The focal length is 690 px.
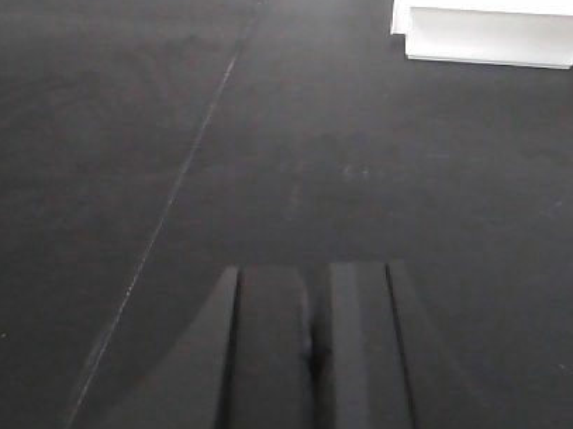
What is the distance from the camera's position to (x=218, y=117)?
1.526ft

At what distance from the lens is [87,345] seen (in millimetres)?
310

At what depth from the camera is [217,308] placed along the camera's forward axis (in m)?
0.102

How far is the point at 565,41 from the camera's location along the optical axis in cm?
50.7

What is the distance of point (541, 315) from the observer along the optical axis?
327 mm

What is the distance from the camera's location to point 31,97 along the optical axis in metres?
0.482

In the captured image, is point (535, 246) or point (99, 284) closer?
point (99, 284)

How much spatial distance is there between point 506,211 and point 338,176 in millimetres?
97

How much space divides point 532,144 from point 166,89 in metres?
0.255

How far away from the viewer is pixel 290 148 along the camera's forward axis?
436 mm

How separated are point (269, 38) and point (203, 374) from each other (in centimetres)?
51.1

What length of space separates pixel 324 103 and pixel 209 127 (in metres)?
0.085

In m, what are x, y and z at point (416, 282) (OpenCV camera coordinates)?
(0.063, 0.033, 0.343)

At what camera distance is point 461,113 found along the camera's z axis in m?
0.473

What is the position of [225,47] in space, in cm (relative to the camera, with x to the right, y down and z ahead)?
(-4.9, -13.6, 55.6)

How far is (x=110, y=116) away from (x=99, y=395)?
0.227m

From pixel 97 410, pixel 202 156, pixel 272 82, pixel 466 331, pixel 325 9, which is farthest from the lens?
pixel 325 9

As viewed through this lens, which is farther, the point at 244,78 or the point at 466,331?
the point at 244,78

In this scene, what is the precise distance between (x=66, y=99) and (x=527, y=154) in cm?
31.0

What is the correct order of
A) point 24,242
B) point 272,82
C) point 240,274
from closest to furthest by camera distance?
point 240,274 < point 24,242 < point 272,82

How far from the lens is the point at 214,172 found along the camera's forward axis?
1.360ft

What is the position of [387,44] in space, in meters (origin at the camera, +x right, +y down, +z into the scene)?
(0.084, -0.141, 0.561)

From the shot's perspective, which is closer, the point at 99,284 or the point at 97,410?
the point at 97,410
